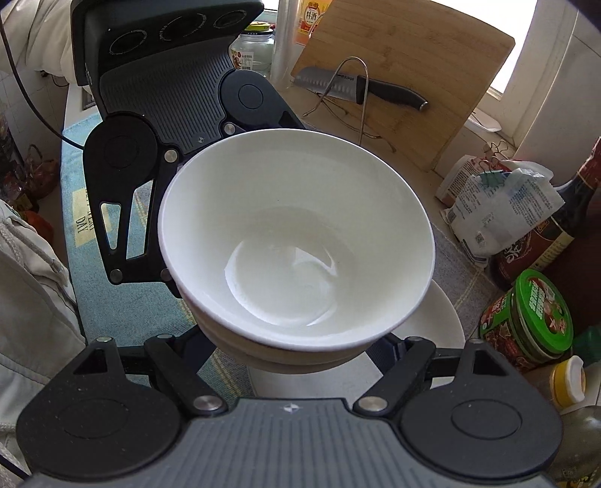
- Estimate the true distance between the spot at pixel [357, 47] and the spot at pixel [374, 182].
- The spot at pixel [357, 47] and the spot at pixel [374, 182] sit about 402 mm from each other.
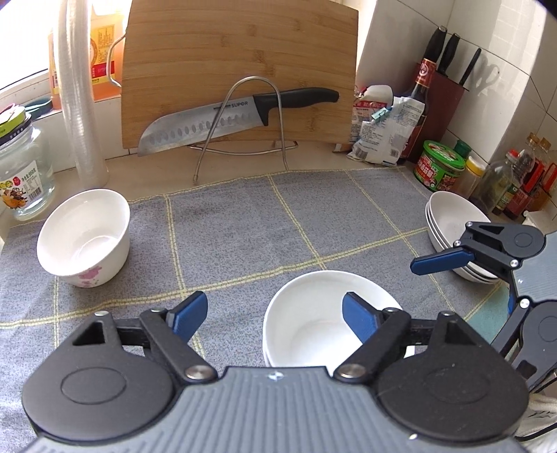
- Estimate the true distance between the spot at pixel [264, 268] and the spot at pixel [267, 154].
- The spot at pixel [264, 268] and the spot at pixel [267, 154] sit about 230 mm from each other.
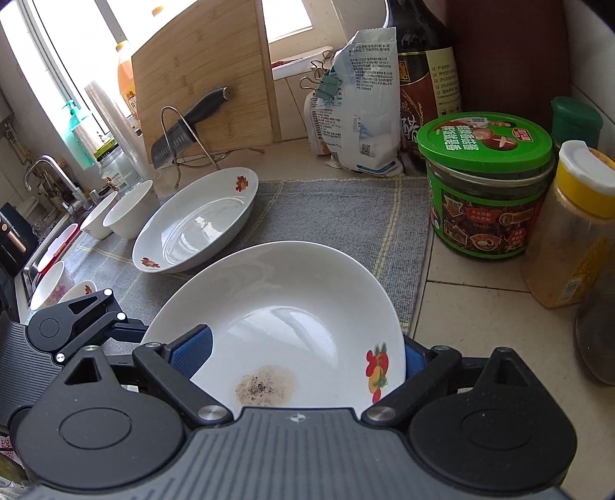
- Estimate the true distance between the spot at pixel [441, 212] and the spot at pixel [373, 57].
- The spot at pixel [441, 212] and the spot at pixel [373, 57] sit about 148 mm from each other.
